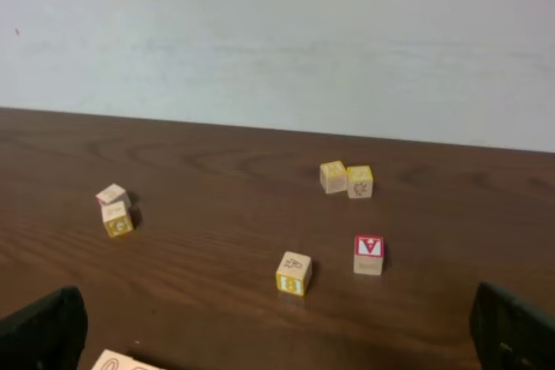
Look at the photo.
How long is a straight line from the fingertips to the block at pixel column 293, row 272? 31.4 cm
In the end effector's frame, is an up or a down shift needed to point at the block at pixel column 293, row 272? down
